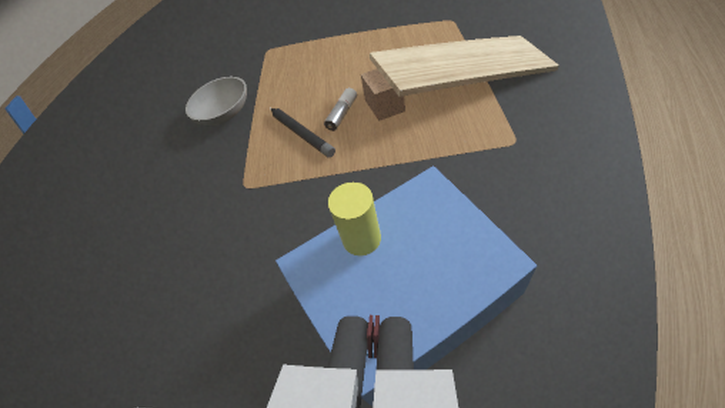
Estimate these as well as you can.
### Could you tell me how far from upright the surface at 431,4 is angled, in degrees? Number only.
90

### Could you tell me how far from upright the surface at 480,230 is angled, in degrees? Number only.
90

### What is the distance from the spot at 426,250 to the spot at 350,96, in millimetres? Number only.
266

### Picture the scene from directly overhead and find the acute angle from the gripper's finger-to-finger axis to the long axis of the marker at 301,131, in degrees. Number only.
43

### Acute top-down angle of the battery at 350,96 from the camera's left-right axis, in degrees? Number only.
68

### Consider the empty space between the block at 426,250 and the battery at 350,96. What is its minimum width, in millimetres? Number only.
155

